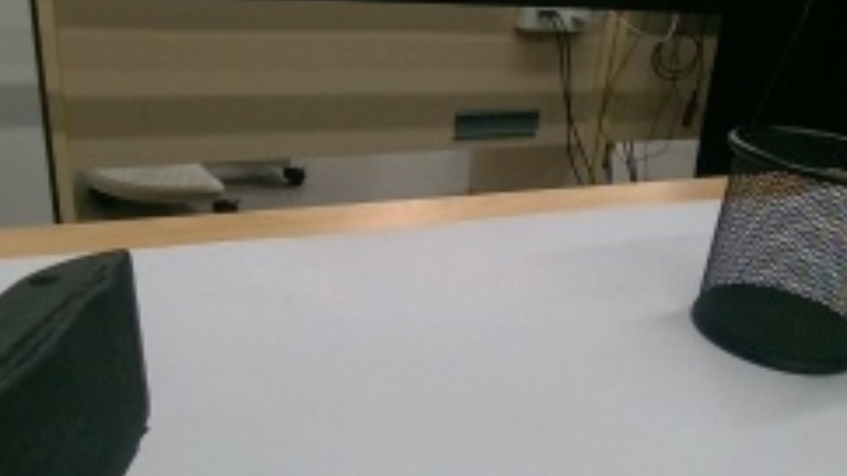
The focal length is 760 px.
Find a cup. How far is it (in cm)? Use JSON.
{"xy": [824, 187], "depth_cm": 32.6}
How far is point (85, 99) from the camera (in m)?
1.33
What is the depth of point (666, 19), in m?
1.72
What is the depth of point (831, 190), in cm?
32.5
